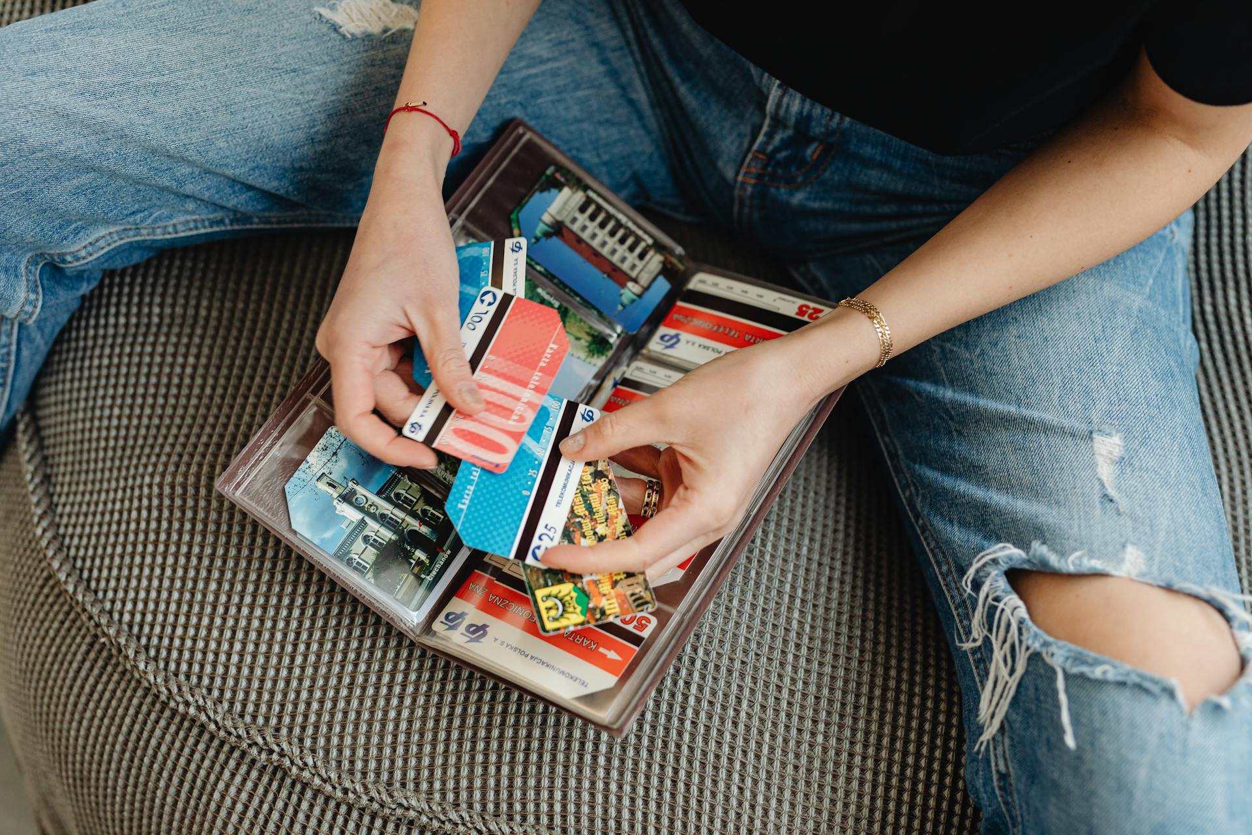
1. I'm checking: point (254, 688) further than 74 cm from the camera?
Nope.
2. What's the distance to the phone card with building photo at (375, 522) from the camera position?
45.1 cm.
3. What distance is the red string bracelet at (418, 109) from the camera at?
46.2 cm.
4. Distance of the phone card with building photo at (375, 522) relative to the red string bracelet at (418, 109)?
20.9 cm.
